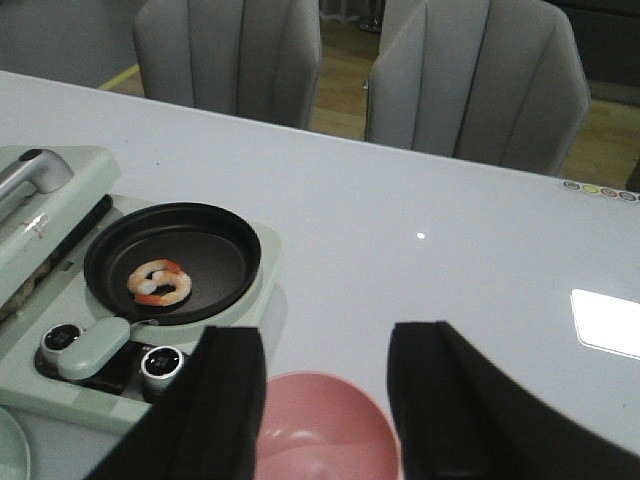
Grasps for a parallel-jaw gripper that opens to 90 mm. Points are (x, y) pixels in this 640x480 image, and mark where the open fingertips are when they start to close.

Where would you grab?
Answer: [[47, 388], [150, 339]]

